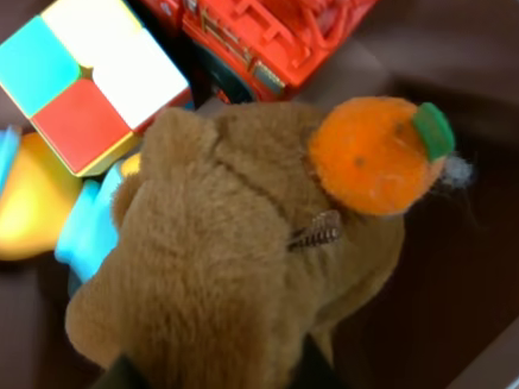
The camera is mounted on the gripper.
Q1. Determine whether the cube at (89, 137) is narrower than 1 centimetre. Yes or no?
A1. no

